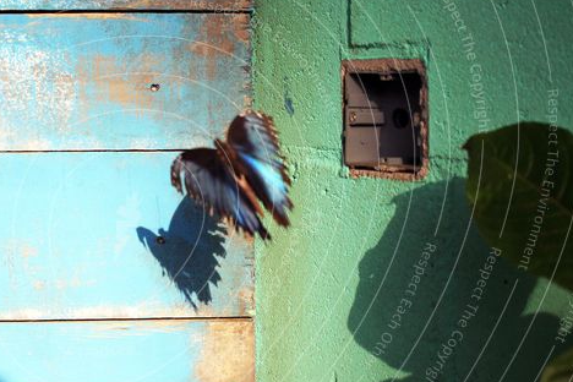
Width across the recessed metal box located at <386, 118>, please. My estimate is 6.9 cm.
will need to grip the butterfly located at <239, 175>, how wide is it Roughly 10.1 cm.
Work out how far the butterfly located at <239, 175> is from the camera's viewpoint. Maybe 109.6 cm.
